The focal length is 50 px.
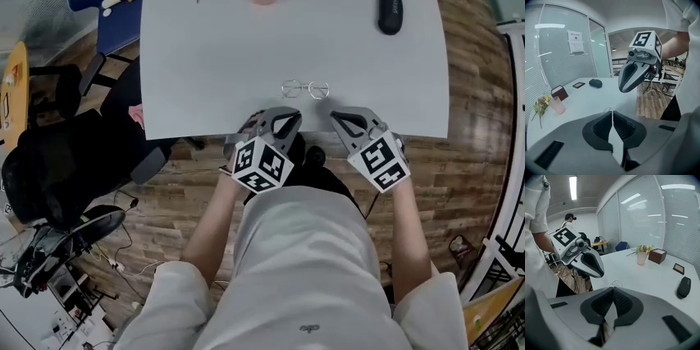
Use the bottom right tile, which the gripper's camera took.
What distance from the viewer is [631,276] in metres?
0.307

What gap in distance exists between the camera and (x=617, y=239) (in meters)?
1.634

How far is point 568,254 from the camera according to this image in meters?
0.123

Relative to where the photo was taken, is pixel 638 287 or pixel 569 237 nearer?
pixel 569 237

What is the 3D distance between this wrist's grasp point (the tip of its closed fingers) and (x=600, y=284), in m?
0.189

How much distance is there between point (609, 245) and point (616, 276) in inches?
81.54

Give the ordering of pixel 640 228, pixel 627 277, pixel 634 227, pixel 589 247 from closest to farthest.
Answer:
pixel 589 247 < pixel 627 277 < pixel 640 228 < pixel 634 227

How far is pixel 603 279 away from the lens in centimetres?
30.7

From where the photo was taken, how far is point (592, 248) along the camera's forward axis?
0.183 metres

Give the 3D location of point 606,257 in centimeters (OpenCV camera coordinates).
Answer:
(-6.5, -5.3, 59.3)

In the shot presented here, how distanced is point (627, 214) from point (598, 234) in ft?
8.260

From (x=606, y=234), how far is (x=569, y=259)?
2.368 meters

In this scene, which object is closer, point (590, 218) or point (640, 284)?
point (640, 284)

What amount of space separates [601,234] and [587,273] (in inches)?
122.46

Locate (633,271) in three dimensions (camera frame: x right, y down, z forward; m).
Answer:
(0.148, 0.064, 0.348)

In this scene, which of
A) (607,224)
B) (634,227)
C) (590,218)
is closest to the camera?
(634,227)

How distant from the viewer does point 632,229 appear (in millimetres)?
988

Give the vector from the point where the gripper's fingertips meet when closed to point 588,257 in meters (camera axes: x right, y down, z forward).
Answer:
(-0.082, -0.070, 0.069)

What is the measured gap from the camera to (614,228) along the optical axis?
1529mm

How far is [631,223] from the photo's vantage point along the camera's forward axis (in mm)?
955

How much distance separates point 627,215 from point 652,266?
1.282m

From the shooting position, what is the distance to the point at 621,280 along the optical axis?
0.287 metres

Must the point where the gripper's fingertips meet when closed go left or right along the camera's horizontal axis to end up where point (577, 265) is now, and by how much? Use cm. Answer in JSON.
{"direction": "left", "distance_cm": 9.6}

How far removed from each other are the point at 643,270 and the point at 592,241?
336.9cm

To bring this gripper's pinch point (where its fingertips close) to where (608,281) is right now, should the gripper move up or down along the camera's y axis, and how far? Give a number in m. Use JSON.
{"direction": "down", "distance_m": 0.058}

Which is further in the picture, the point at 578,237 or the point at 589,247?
the point at 589,247

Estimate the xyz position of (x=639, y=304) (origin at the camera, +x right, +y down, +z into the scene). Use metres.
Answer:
(0.028, 0.045, 0.043)
